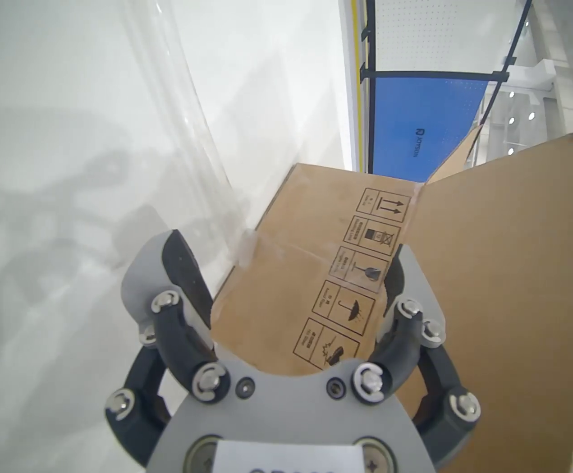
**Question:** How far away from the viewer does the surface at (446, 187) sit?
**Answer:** Approximately 7.8 inches.

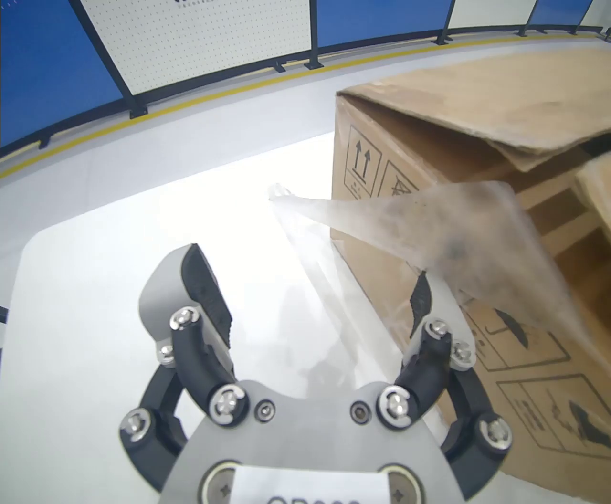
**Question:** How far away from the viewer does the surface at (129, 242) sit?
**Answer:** Approximately 11.3 inches.

